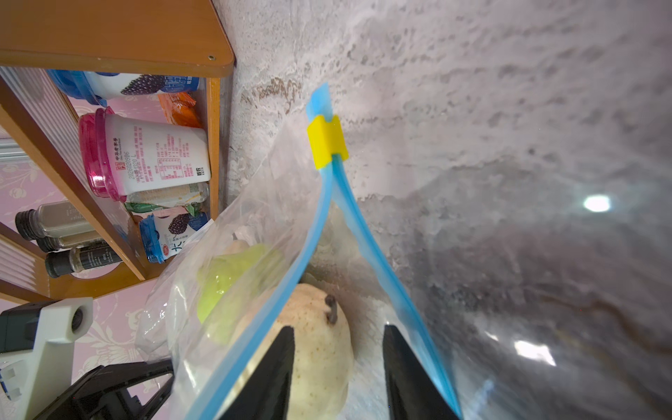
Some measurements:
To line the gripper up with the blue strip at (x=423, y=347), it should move 4 centimeters right and 0 centimeters down.
